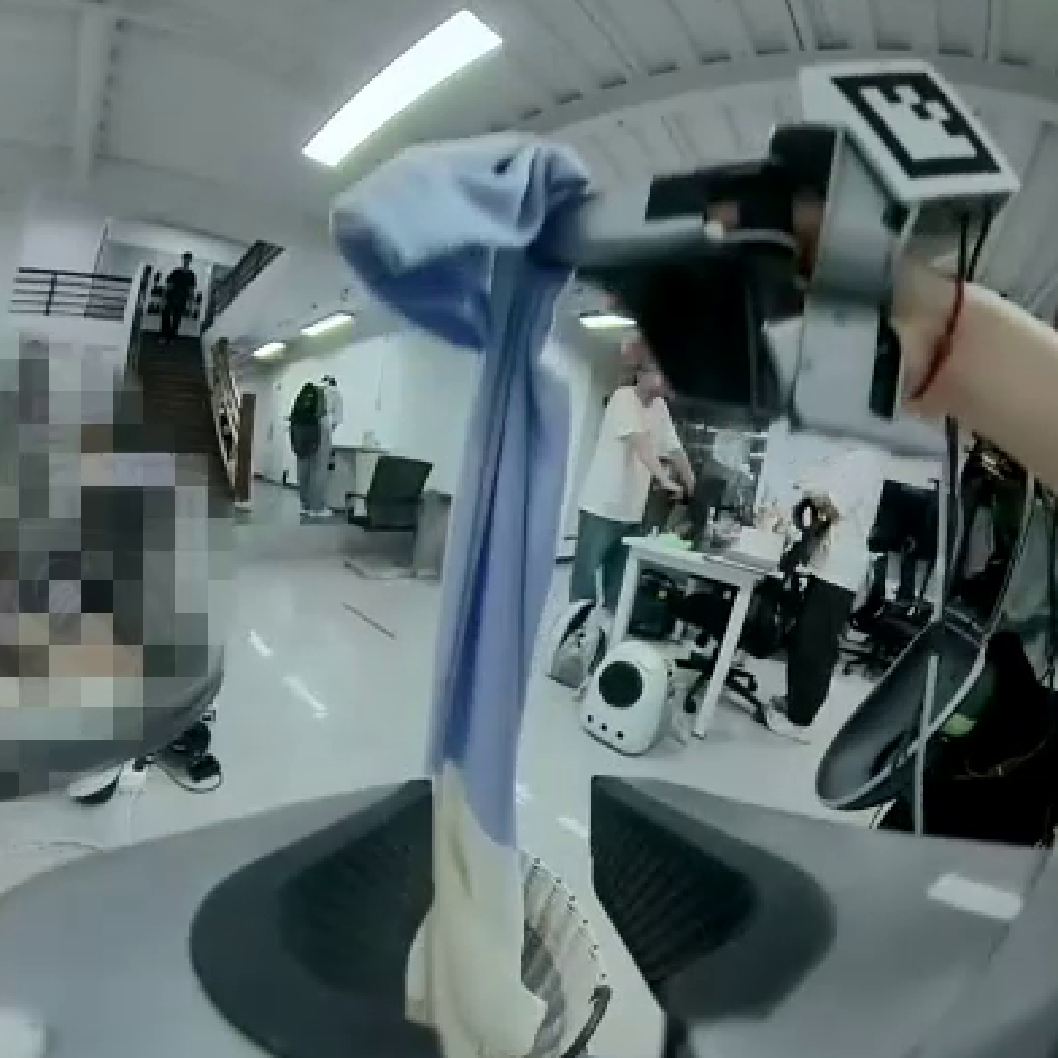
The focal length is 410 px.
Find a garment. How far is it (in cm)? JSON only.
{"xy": [616, 487], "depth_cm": 223.1}
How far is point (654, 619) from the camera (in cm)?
279.4
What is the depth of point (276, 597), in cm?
241.3
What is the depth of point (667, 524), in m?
2.024
